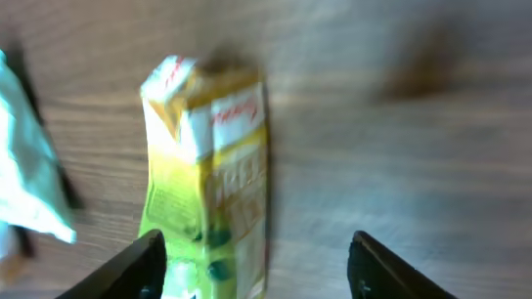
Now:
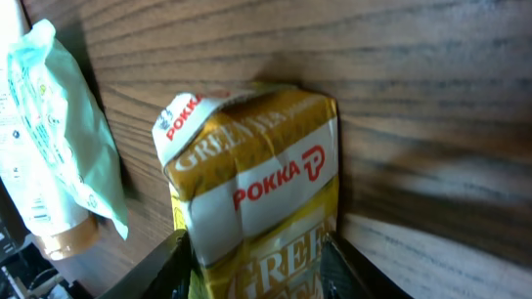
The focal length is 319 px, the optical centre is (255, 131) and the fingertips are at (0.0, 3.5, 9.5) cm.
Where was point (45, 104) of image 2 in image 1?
out of view
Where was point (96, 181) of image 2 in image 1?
[38, 188]
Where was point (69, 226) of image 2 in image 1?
out of view
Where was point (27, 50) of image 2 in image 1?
out of view
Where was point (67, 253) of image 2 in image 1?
out of view
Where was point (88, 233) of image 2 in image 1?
[15, 267]
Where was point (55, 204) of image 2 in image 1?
out of view
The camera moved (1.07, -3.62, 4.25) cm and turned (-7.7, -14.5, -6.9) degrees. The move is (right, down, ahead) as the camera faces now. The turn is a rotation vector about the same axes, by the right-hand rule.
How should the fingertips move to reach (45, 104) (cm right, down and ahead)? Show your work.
Same point in image 1: out of view, so can't triangulate
Depth ≈ 17.7 cm
Right of the camera = (x - centre x) × depth / focal length = (45 - 255) × 17.7 / 319 = -11.7 cm
Down from the camera = (y - centre y) × depth / focal length = (104 - 131) × 17.7 / 319 = -1.5 cm
Offset = (right, down, depth) - fingertips = (-11.7, -1.5, 17.7) - (0.0, 3.5, 9.5) = (-11.7, -5.0, 8.2) cm
Between the fingers? no
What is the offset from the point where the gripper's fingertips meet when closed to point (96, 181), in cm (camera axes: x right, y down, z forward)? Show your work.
Same point in image 1: (38, 188)
Lens distortion: small
Without the rotation = (38, 188) rotated by (7.7, 14.5, 6.9) degrees = (140, 122)
Shift in y = 122 - 181 = -59 px
Pixels from centre = 122 - 131 = -9 px
Depth = (focal length × move down - pixels from centre × move ahead) / shift = (319 × (-3.62) - (-9) × 4.25) / (-59) = (-1154.78 - (-38.25)) / (-59) = -1116.53 / (-59) = 18.9 cm
Right of the camera = (x - centre x) × depth / focal length = (96 - 255) × 18.9 / 319 = -9.4 cm
Down from the camera = (y - centre y) × depth / focal length = (181 - 131) × 18.9 / 319 = 3.0 cm
Offset = (right, down, depth) - fingertips = (-9.4, 3.0, 18.9) - (0.0, 3.5, 9.5) = (-9.4, -0.5, 9.4) cm
Between the fingers? no
